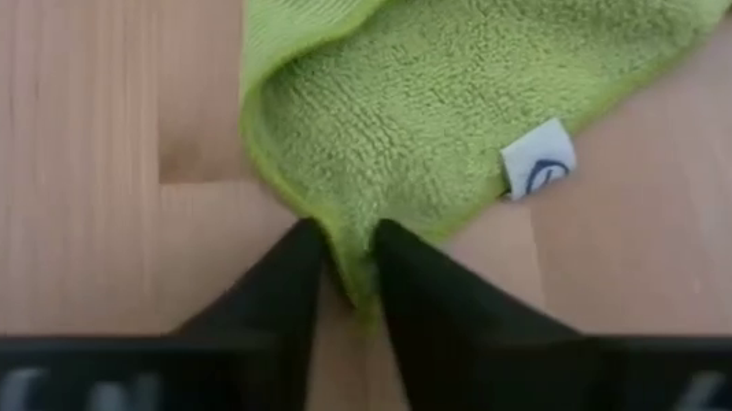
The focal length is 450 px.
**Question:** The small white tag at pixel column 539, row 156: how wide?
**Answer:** 12 millimetres

